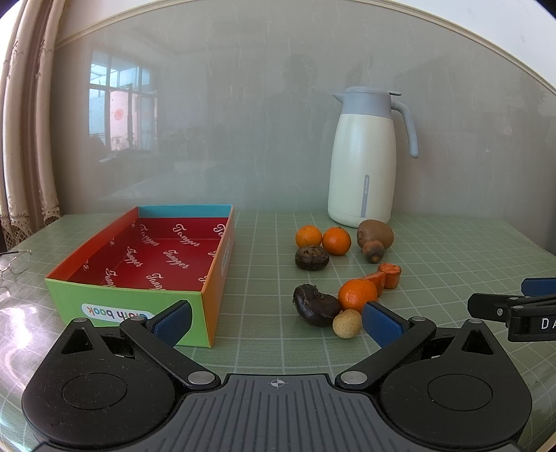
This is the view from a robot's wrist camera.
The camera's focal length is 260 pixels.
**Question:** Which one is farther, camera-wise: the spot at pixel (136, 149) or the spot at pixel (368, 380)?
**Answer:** The spot at pixel (136, 149).

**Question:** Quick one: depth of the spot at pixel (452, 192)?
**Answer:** 570 millimeters.

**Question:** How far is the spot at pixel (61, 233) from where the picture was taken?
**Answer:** 421 millimeters.

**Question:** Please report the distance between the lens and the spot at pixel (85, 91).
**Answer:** 463 millimeters.

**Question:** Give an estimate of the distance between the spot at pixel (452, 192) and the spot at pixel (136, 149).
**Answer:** 812 millimeters.

